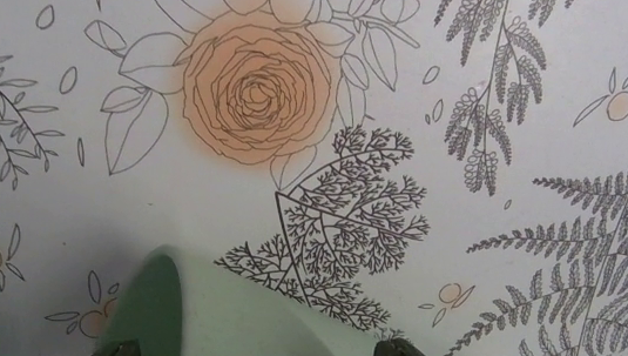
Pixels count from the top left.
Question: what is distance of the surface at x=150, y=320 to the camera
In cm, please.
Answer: around 13.9 cm

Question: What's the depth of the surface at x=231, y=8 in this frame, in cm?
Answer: around 12.3 cm

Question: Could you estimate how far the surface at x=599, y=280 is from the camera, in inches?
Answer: around 7.1 in

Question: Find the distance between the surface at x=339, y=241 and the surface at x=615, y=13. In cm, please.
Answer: around 9.6 cm

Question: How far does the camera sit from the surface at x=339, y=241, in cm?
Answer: around 15.4 cm

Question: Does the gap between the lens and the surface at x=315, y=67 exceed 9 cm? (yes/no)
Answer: yes

